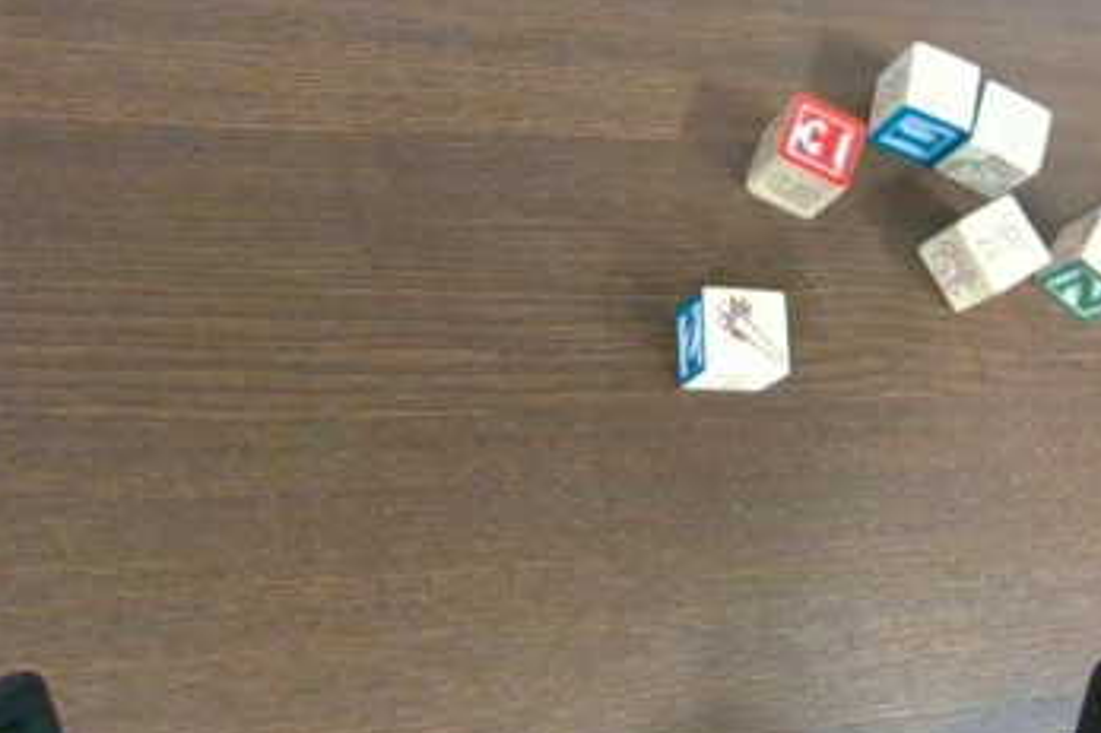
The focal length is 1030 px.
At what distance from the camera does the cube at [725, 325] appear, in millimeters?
355mm.

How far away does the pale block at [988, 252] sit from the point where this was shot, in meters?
0.390m.

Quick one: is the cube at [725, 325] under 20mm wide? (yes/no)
No.

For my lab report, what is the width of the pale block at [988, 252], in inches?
1.6in.

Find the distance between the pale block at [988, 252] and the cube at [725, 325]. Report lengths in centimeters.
11.5cm.

